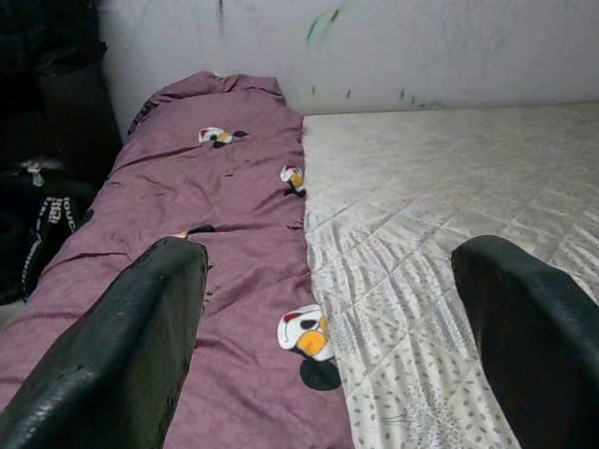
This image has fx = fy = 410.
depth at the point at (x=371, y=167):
40 in
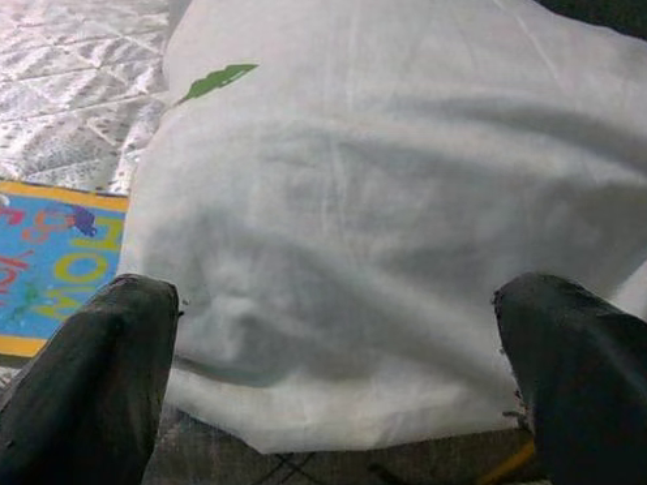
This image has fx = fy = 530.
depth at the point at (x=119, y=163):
18 in
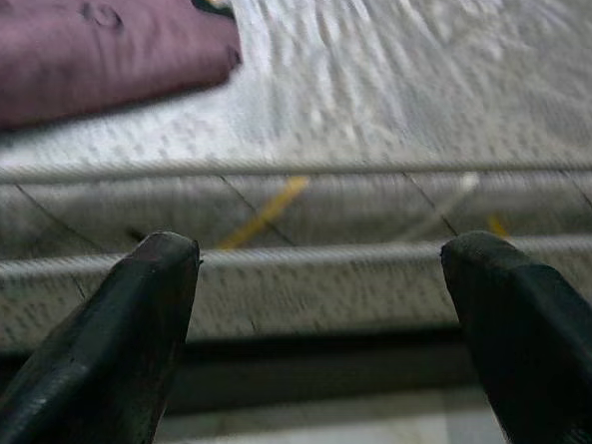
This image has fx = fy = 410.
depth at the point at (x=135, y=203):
11 in
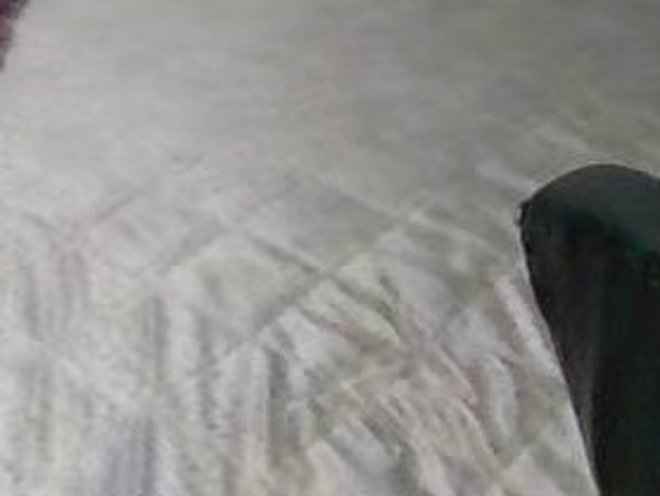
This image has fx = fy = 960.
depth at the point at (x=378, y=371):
26 in
